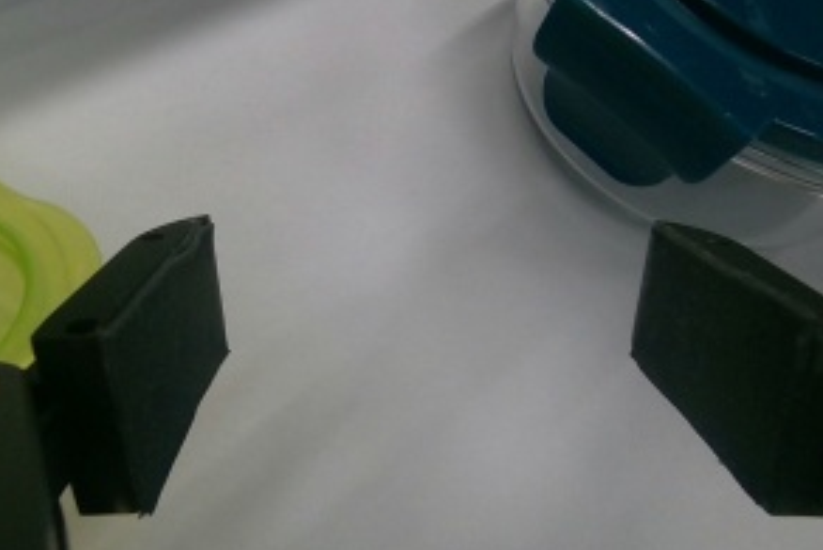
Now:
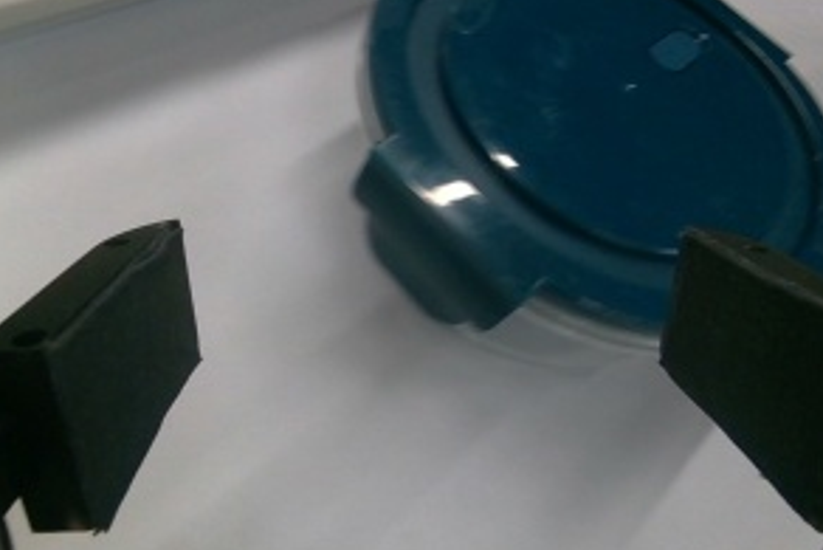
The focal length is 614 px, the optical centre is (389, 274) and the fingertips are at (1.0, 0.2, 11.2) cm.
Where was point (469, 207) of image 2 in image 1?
[671, 38]
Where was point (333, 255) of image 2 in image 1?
[482, 143]
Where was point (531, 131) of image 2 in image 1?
out of view
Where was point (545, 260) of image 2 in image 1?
[769, 93]
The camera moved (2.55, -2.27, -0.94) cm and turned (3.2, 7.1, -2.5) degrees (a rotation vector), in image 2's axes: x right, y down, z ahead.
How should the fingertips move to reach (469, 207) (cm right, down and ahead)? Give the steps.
Same point in image 1: (671, 38)
Lens distortion: small
Corrected for the turn = (671, 38) rotated by (-3.2, -7.1, 2.5) degrees = (588, 97)
Disparity in x = 588 − 469 = 119 px
Pixels from centre = 588 − 389 = 199 px
Depth = (focal length × move right − pixels from centre × move ahead) / disparity = (614 × 2.55 − 199 × (-0.94)) / 119 = (1565.7 − (-187.06)) / 119 = 1752.76 / 119 = 14.7 cm
Right of the camera = (x − centre x) × depth / focal length = (469 − 389) × 14.7 / 614 = 1.9 cm
Down from the camera = (y − centre y) × depth / focal length = (207 − 274) × 14.7 / 614 = -1.6 cm
From the fingertips = (right, down, depth) − fingertips = (1.9, -1.6, 14.7) − (1.0, 0.2, 11.2) = (0.9, -1.8, 3.5) cm
Is that point where the fingertips would close? no
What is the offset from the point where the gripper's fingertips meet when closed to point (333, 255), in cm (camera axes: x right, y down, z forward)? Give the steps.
Same point in image 1: (482, 143)
Lens distortion: small
Corrected for the turn = (482, 143) rotated by (-3.2, -7.1, 2.5) degrees = (409, 182)
Disparity in x = 409 − 333 = 76 px
Pixels from centre = 409 − 389 = 20 px
Depth = (focal length × move right − pixels from centre × move ahead) / disparity = (614 × 2.55 − 20 × (-0.94)) / 76 = (1565.7 − (-18.8)) / 76 = 1584.5 / 76 = 20.8 cm
Right of the camera = (x − centre x) × depth / focal length = (333 − 389) × 20.8 / 614 = -1.9 cm
Down from the camera = (y − centre y) × depth / focal length = (255 − 274) × 20.8 / 614 = -0.6 cm
From the fingertips = (right, down, depth) − fingertips = (-1.9, -0.6, 20.8) − (1.0, 0.2, 11.2) = (-2.9, -0.8, 9.6) cm
Is that point where the fingertips would close? no
